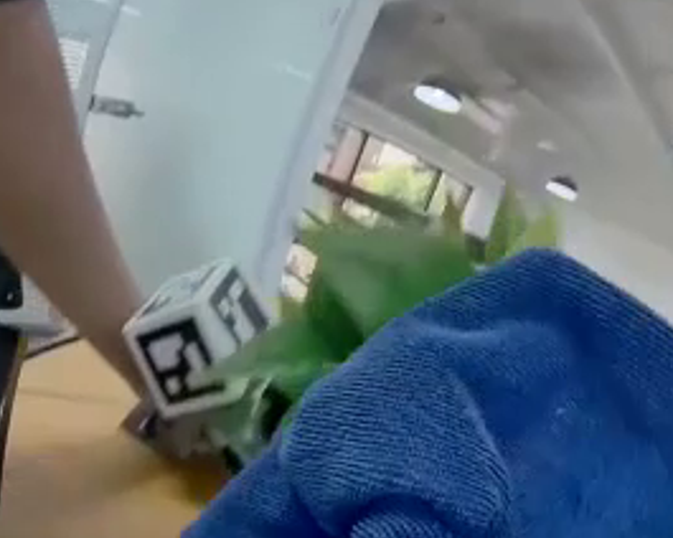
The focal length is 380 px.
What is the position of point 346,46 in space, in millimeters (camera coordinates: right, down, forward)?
(22, -1101, 1867)

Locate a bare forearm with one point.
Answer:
[36, 168]

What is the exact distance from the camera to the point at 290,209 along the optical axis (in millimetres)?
2091

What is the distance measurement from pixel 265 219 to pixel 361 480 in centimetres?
204.1

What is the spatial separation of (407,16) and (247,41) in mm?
3580

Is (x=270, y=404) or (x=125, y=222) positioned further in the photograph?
(x=125, y=222)

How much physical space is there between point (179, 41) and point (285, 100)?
54.3cm

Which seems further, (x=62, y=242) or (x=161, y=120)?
(x=161, y=120)

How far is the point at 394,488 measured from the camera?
0.268 ft

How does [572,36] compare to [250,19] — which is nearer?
[250,19]

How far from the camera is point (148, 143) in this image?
1709mm

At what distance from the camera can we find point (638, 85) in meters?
3.401

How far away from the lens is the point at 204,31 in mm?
1630

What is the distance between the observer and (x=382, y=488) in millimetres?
82

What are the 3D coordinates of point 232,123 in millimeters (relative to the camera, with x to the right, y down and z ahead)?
(-491, -689, 1834)

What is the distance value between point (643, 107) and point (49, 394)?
17.950 ft

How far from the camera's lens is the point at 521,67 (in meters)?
4.428

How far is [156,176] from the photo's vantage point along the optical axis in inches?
69.86
